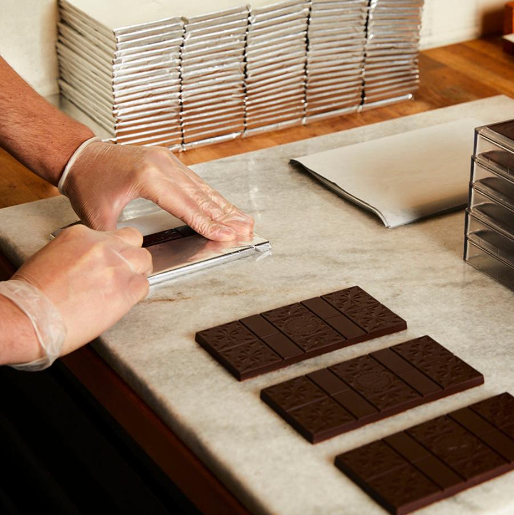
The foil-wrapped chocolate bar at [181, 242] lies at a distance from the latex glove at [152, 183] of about 5.3 centimeters.
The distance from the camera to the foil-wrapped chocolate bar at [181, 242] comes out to 108.7 centimeters.
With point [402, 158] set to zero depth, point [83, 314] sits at -24.9 centimeters.
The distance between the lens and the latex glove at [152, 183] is 107.8 centimeters.
